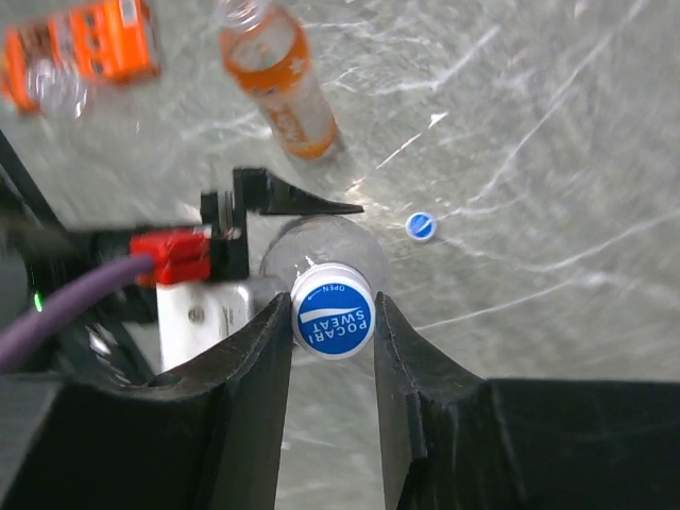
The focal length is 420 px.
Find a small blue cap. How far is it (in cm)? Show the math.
Location: (421, 225)
Edge pixels: (407, 222), (434, 231)
Apparent span = sqrt((434 - 407)^2 + (231 - 222)^2) = 28 px
Actual span: about 2.9 cm
Distance = focal length * actual span / apparent span = 420 * 2.9 / 28 = 43.5 cm
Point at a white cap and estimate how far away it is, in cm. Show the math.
Location: (341, 298)
Edge pixels: (292, 312), (374, 309)
Apparent span = sqrt((374 - 292)^2 + (312 - 309)^2) = 82 px
Actual span: about 2.6 cm
Distance = focal length * actual span / apparent span = 420 * 2.6 / 82 = 13.3 cm
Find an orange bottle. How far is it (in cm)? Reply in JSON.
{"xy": [262, 41], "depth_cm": 27.7}
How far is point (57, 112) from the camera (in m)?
0.50
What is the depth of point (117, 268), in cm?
12.1
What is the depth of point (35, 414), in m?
0.03
